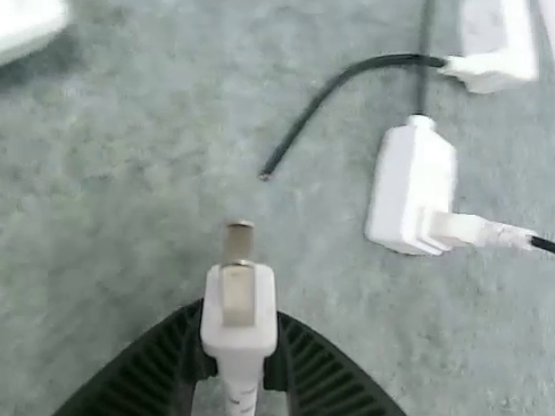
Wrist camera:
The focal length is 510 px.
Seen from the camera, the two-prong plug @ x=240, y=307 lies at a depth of 11 cm.
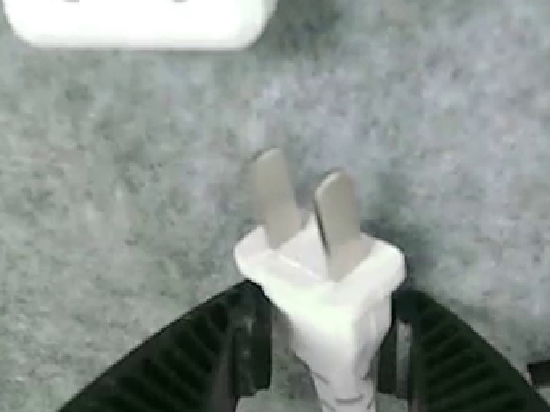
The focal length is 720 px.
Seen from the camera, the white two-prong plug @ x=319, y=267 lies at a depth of 11 cm.
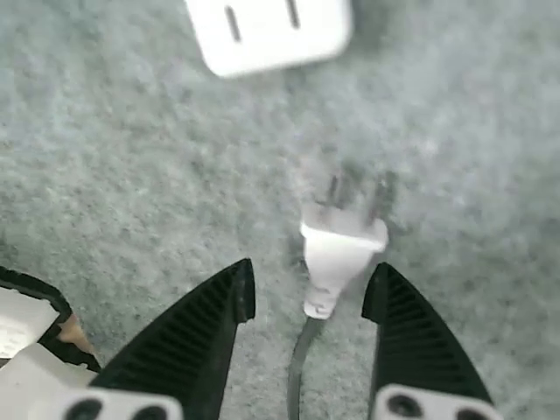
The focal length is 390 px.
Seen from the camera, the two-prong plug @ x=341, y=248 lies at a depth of 11 cm.
